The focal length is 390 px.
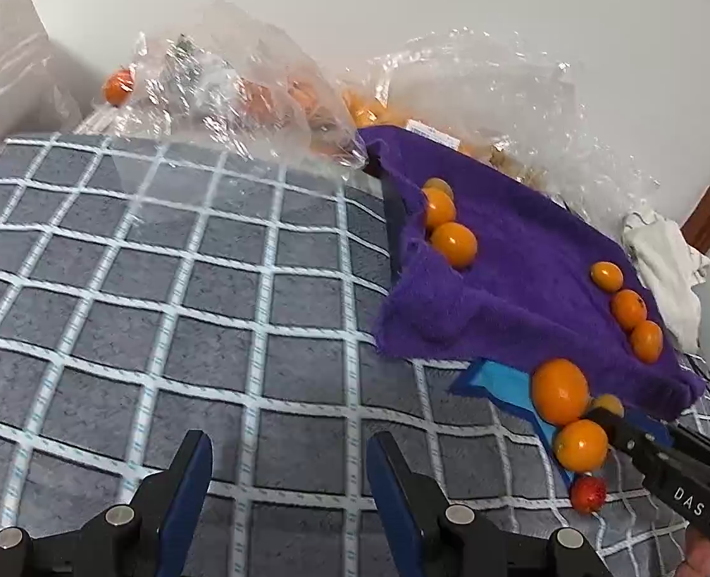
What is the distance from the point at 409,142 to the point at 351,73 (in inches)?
4.88

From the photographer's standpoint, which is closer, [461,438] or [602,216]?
[461,438]

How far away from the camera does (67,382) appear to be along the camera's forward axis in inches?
4.72

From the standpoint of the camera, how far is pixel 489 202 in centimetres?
36.3

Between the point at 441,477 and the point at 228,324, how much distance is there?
0.396 ft

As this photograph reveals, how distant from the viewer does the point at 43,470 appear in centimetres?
9.2

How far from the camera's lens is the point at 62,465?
9.8 cm

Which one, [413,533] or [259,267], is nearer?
[413,533]

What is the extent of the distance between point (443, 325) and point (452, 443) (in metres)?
0.06

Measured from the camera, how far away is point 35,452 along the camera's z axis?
9.5 cm

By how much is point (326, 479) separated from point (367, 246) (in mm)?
146

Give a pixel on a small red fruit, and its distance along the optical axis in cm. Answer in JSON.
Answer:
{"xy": [588, 493], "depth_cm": 16.8}

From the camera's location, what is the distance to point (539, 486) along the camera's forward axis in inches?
6.88

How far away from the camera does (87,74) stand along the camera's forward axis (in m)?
0.36

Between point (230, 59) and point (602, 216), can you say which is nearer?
point (230, 59)

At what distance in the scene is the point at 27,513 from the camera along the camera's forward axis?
0.259 feet

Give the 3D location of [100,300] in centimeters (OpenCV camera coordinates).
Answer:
(-11.7, 0.3, 15.3)

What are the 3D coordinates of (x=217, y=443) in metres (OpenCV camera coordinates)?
(-0.051, 0.059, 0.133)
